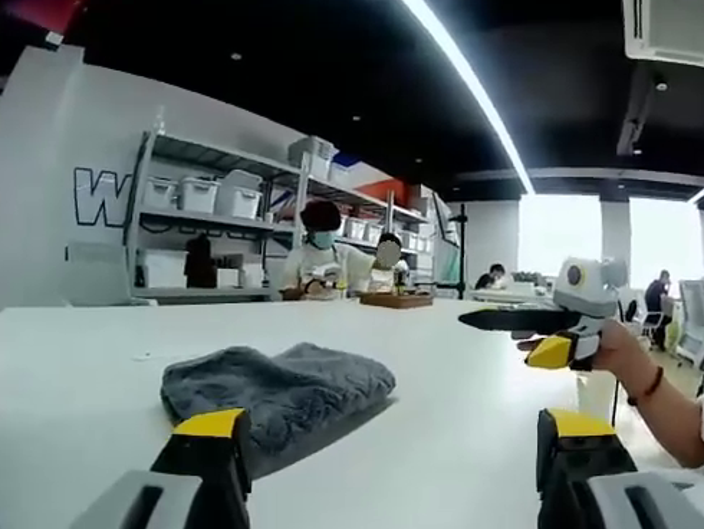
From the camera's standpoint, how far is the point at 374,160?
4.598 metres

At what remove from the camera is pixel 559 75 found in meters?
2.065

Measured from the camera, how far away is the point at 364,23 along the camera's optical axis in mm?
1884

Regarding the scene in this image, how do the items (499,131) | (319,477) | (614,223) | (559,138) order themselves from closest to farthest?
(319,477) < (499,131) < (559,138) < (614,223)

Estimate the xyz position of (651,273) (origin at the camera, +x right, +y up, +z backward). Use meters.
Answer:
(5.260, -0.077, -3.399)

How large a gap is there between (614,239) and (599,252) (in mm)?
423

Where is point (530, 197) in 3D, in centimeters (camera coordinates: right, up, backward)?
(347.4, 137.5, -513.6)

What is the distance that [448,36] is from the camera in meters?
1.593

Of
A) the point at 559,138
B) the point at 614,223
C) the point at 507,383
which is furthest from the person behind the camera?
the point at 614,223

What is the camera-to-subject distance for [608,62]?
1542 millimetres

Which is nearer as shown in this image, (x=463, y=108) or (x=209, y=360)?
(x=209, y=360)

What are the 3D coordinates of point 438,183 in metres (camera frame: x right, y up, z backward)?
(1.689, 1.631, -5.707)

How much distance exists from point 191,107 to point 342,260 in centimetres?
227.7

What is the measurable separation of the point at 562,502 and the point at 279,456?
22.9 centimetres

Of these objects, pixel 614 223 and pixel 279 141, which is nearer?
pixel 279 141

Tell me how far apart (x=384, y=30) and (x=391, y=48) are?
24.3 cm

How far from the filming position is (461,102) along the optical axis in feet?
9.752

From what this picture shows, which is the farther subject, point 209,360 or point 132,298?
point 132,298

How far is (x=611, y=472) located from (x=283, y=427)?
231 millimetres

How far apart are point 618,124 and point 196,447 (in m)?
4.484

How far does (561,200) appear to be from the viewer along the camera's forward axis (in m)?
4.749

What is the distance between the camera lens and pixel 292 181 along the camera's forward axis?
3141mm

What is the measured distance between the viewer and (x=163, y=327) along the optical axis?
2.111ft
